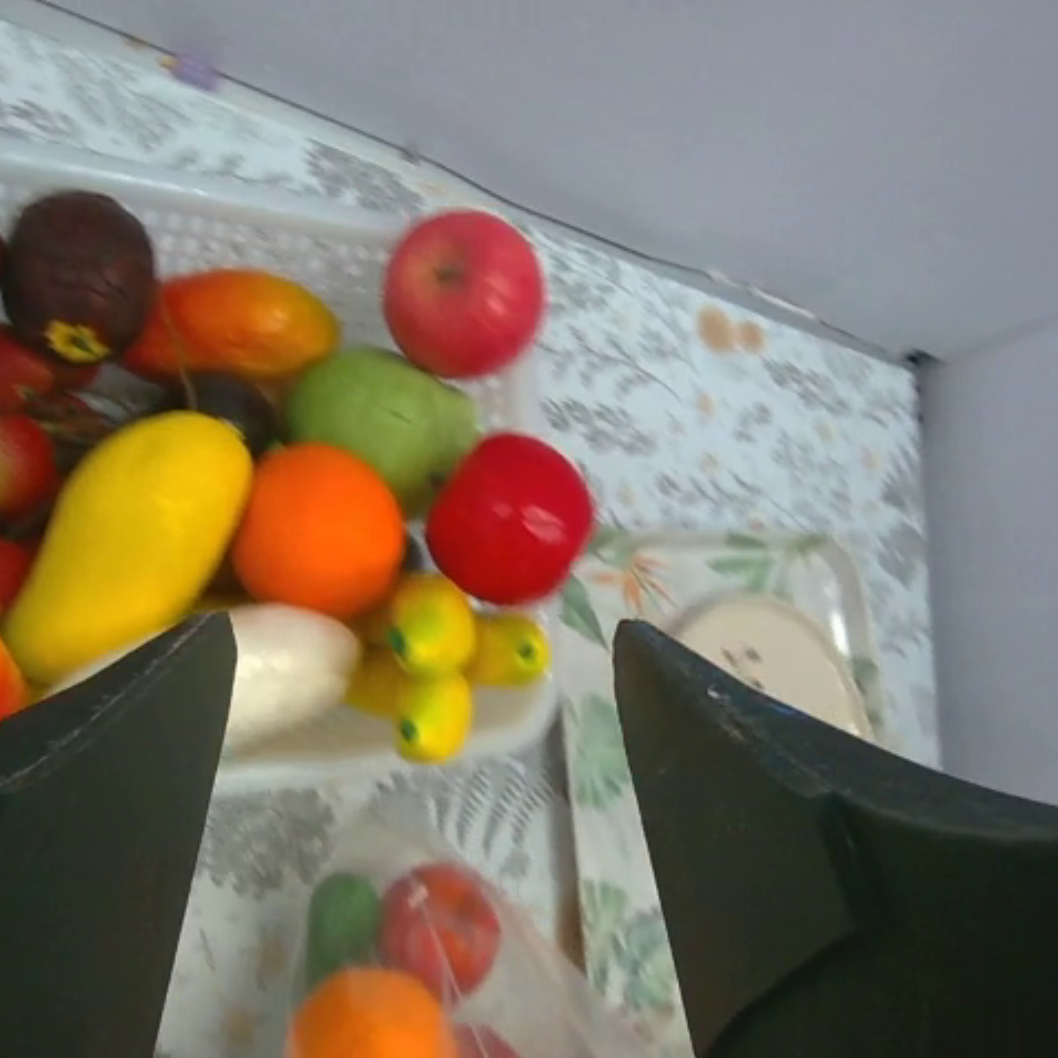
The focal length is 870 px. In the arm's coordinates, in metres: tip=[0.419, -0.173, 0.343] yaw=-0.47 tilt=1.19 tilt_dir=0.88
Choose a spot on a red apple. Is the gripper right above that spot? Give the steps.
Red apple: at (462, 293)
Where the gripper would land: (105, 717)
Gap right in the image ≈ 0.111 m
Gap up in the image ≈ 0.184 m
Image right, in the arm's axes = (cos(yaw), sin(yaw)) = (cos(-0.47), sin(-0.47)) = (0.892, -0.453)
Image up, in the arm's axes = (-sin(yaw), cos(yaw)) = (0.453, 0.892)
Move = gap right · image right + gap up · image up = 0.111 · (0.892, -0.453) + 0.184 · (0.453, 0.892) = (0.182, 0.114) m
Goal = tip + move = (0.419, -0.173) + (0.182, 0.114) = (0.601, -0.059) m
Distance to move = √(0.182² + 0.114²) = 0.215 m
Lined up (within 0.02 m)? 0.215 ≥ 0.02, so no
